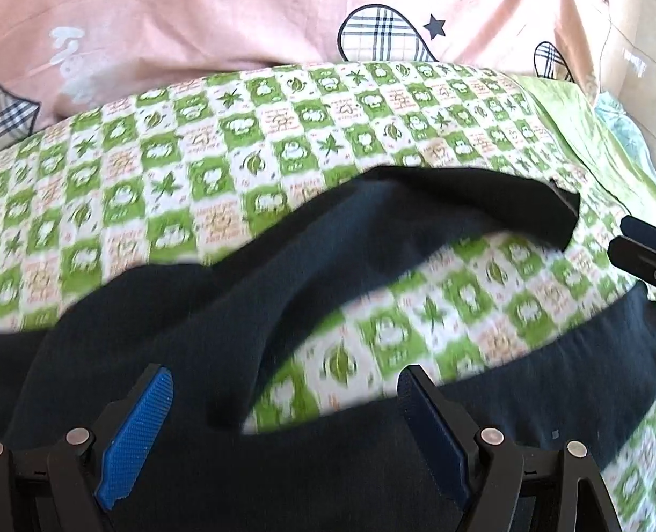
How far away does the bed located at 195,170 sit from the point where this was shot?
a) 0.421 m
b) 0.107 m
c) 0.168 m
d) 0.266 m
d
How far away does pixel 160,134 sit from the point where this was shot?
a) 0.273 m
b) 0.072 m
c) 0.037 m
d) 0.140 m
a
How far away does the pants located at 318,508 sit from the point where this was shot?
a) 0.068 m
b) 0.135 m
b
How far away does pixel 180,360 sit from the point where this was shot?
a) 0.142 m
b) 0.231 m
a
How far away does pixel 277,161 sit from the point where this was shot?
a) 0.153 m
b) 0.080 m
c) 0.556 m
d) 0.292 m
d
